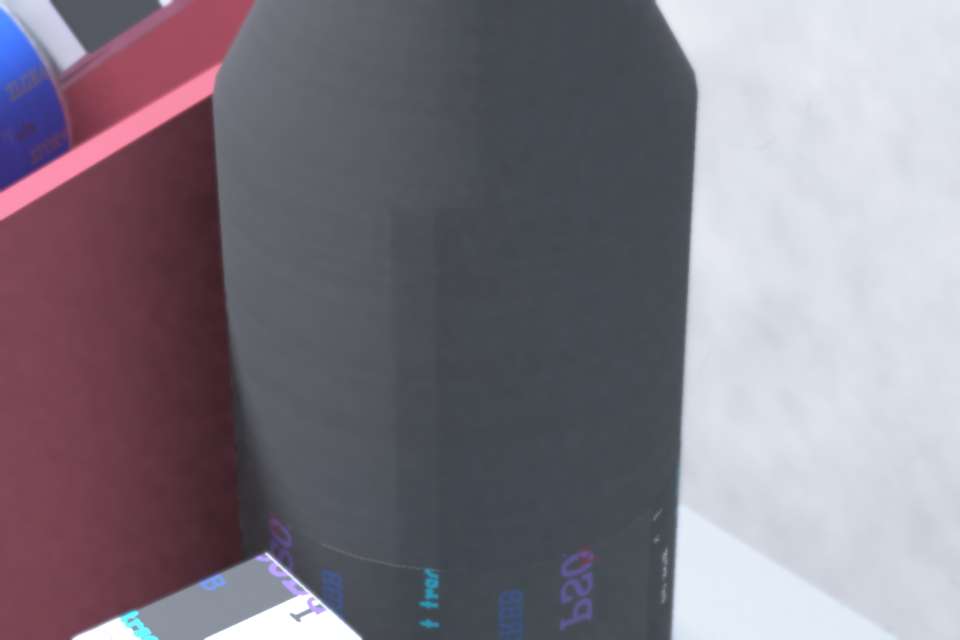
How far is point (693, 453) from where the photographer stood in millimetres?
1168

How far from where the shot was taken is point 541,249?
449 mm

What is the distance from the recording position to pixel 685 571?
73.0cm

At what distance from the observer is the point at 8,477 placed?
0.487 metres

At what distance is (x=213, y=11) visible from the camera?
0.704 m

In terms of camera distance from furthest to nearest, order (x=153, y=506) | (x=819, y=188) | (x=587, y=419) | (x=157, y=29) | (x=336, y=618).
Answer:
1. (x=819, y=188)
2. (x=157, y=29)
3. (x=153, y=506)
4. (x=587, y=419)
5. (x=336, y=618)

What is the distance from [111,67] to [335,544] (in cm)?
28.5

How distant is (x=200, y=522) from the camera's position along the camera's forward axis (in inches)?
21.46

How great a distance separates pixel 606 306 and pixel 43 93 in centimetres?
15.4

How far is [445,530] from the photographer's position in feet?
1.570

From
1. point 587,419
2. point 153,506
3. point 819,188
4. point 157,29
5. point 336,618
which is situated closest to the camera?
point 336,618

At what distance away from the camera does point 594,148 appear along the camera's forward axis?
44.7 centimetres

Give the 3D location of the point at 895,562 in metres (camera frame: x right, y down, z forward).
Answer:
(0.172, 0.101, 1.093)

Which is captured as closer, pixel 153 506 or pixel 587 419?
pixel 587 419

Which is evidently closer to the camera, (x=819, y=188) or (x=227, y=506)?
(x=227, y=506)

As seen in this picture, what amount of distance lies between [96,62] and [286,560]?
6.51 inches

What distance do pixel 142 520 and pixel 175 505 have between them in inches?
0.40

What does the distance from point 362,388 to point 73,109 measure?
1.036 ft

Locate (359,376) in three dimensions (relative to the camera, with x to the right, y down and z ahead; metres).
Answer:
(-0.021, 0.010, 0.464)

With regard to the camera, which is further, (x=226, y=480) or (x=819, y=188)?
(x=819, y=188)

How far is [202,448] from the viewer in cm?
53.7

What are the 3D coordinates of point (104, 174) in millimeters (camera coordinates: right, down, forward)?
(-69, -27, 482)

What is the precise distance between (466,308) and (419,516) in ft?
0.151
